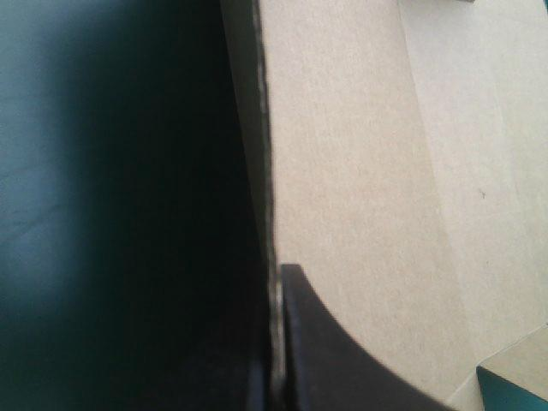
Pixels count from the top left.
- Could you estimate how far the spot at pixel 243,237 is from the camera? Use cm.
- Approx. 20.5cm
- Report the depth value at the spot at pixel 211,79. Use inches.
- Approx. 8.2in
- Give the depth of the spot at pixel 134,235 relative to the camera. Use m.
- Approx. 0.177m
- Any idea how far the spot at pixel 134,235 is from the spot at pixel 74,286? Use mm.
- Approx. 29mm
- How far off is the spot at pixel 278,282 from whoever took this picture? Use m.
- Approx. 0.105m
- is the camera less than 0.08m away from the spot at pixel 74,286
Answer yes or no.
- No
